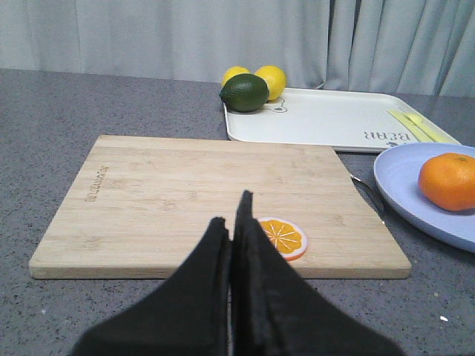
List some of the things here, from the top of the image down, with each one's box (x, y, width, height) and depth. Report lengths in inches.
gray curtain: [0, 0, 475, 97], 32.0 in
yellow lemon: [255, 65, 31, 36], 27.3 in
yellow lemon: [221, 66, 29, 21], 27.9 in
white tray: [224, 88, 197, 64], 26.3 in
yellow-green plastic utensil: [388, 110, 45, 32], 24.7 in
yellow-green plastic utensil: [402, 113, 51, 30], 26.9 in
wooden cutting board: [30, 136, 380, 142], 14.5 in
blue plate: [373, 142, 102, 111], 19.5 in
orange fruit: [418, 152, 57, 59], 16.6 in
orange fruit: [258, 217, 50, 44], 13.3 in

